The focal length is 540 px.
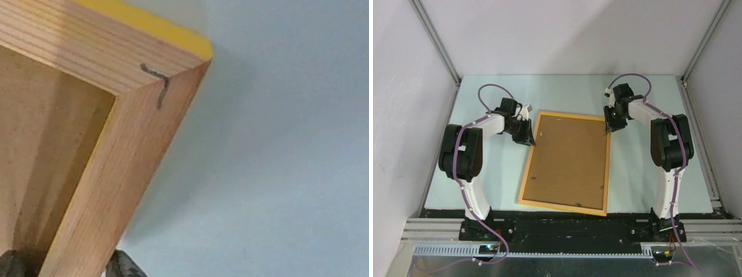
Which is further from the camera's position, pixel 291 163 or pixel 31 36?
pixel 291 163

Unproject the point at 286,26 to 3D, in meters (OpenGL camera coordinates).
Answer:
(0.022, 0.025, -0.132)

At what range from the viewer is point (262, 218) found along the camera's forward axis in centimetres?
15.0

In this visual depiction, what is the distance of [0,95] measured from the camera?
0.129 meters

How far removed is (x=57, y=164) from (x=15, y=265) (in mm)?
29

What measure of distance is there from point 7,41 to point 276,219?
8.4 cm

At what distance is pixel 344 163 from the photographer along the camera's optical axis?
14.4 centimetres

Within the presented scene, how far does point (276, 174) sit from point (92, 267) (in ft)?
0.178

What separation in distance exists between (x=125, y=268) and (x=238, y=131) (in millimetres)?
45

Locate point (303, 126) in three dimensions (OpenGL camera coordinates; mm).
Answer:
(28, 3, -141)

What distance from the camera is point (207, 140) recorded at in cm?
14.1

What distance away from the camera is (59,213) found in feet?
0.463

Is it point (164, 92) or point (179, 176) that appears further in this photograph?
point (179, 176)

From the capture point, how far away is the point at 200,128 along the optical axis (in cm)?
14.0

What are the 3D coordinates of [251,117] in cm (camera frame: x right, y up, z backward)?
(1.6, 0.5, -14.0)

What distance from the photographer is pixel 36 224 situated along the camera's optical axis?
14.3cm

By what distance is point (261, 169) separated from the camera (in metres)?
0.144

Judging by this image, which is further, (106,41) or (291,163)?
(291,163)

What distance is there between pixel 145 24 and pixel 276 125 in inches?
1.62

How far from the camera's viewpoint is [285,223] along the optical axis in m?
0.150
